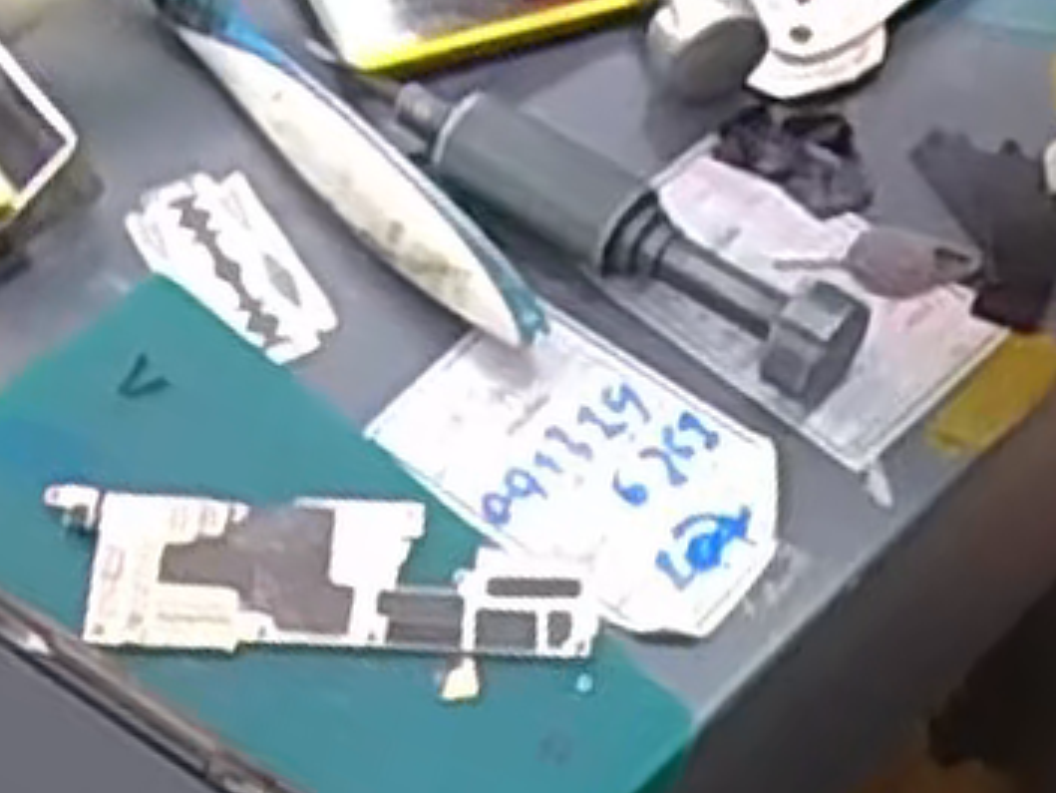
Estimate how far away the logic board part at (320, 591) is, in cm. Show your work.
Opposite edges: (63, 526), (593, 599)
Physical size parallel to the image plane ≈ 7.2 cm
Apparent size = √((593 − 63)² + (599 − 526)²) = 535 px
Focal length ≈ 2130 px
Depth = focal length × physical size / apparent size = 2130 × 7.2 / 535 = 28.7 cm
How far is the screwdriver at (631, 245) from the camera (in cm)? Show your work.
Opposite edges: (399, 85), (851, 373)
Physical size parallel to the image plane ≈ 8.4 cm
Apparent size = √((851 − 399)² + (373 − 85)²) = 536 px
Depth = focal length × physical size / apparent size = 2130 × 8.4 / 536 = 33.4 cm
